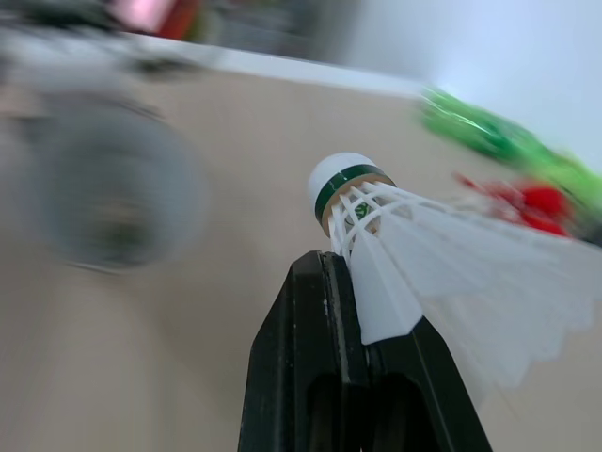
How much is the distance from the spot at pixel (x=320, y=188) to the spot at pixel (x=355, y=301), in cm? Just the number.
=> 4.7
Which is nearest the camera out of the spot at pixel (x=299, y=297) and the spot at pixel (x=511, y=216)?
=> spot at pixel (x=299, y=297)
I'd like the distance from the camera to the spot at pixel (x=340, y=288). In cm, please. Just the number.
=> 6.9
